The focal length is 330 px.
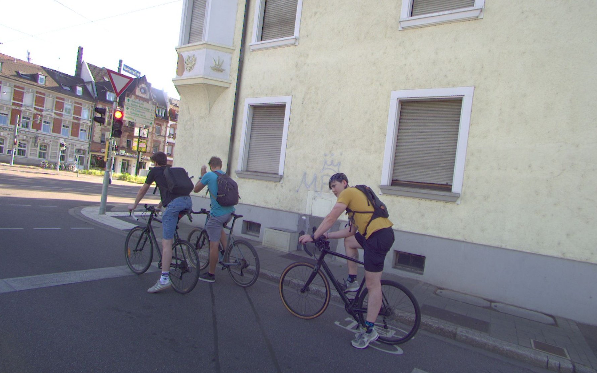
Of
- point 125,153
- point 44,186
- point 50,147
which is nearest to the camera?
point 44,186

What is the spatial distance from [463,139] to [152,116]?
9.59m

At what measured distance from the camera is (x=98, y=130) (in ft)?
184

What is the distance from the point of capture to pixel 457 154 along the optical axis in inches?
242

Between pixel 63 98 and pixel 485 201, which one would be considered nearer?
pixel 485 201

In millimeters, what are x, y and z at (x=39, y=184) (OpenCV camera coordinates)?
(-13914, -123, 17835)

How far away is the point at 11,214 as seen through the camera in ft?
27.3

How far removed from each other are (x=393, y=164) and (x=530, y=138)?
7.78 feet

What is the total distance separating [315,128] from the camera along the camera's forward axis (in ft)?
25.3

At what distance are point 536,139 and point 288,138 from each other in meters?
5.00

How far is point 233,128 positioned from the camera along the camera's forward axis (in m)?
8.96

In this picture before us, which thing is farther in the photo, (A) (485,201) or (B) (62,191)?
(B) (62,191)

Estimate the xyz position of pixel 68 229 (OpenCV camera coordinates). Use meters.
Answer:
(-5.31, 0.95, 7.63)

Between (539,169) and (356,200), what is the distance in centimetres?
385

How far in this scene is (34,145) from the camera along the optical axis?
160 ft

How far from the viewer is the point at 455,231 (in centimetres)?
604

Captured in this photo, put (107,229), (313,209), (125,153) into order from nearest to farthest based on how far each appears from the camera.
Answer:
(313,209)
(107,229)
(125,153)

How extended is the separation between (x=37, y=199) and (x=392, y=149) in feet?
40.6

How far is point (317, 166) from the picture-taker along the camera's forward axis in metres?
7.67

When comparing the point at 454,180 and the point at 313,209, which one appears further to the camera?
the point at 313,209

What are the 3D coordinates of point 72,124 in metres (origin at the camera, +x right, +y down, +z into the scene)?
(-35.75, -9.38, 52.67)

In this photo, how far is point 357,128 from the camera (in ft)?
23.5

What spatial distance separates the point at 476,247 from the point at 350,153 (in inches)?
119
